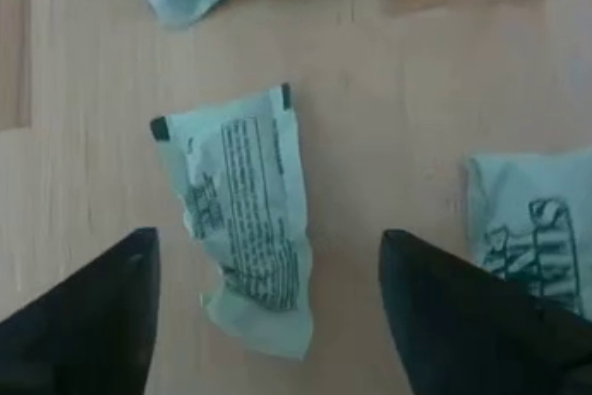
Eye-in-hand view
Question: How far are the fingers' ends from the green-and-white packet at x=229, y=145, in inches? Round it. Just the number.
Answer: 1

